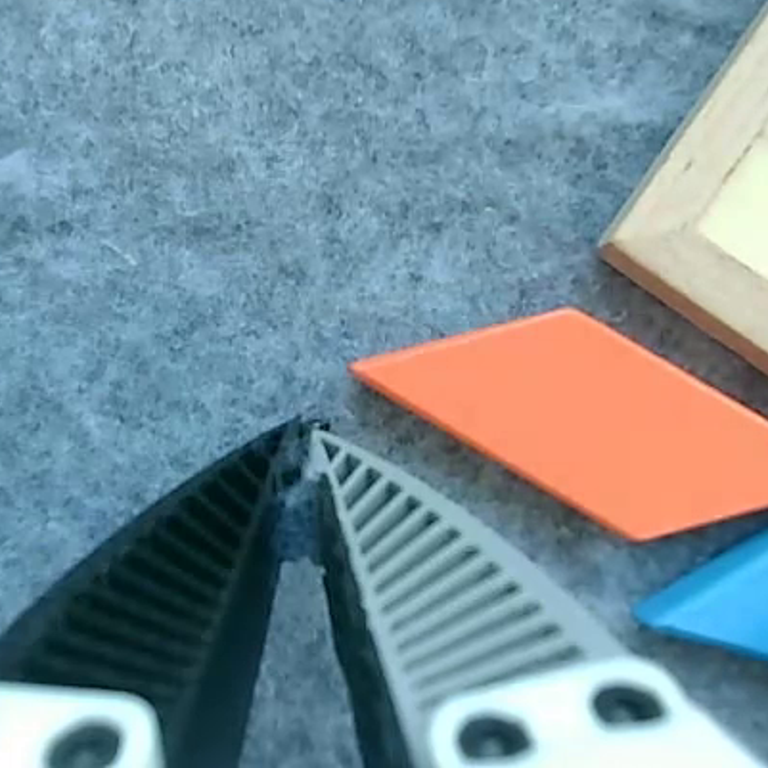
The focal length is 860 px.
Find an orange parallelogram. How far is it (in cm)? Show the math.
Pixel: (598, 422)
Opposite edges: (559, 499), (646, 350)
Span in the image = √((646 - 559)² + (499 - 350)²) = 173 px
True span ≈ 2.5 cm
Distance from the camera = focal length × true span / span in the image = 860 × 2.5 / 173 = 12.4 cm
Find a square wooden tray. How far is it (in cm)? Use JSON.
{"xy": [757, 226], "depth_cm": 13.3}
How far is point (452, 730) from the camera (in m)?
0.07
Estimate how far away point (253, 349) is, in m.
0.13
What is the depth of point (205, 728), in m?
0.09
